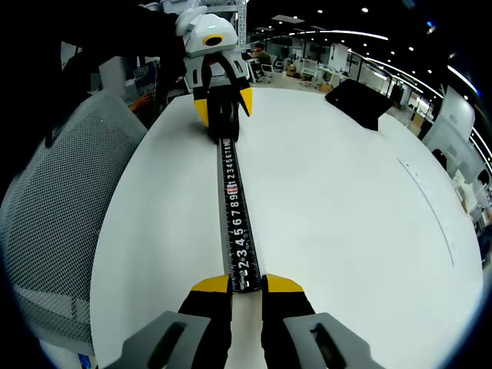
The black tape measure measures 2 centimeters across.
From where the picture was taken, the black tape measure is about 11 centimeters away.
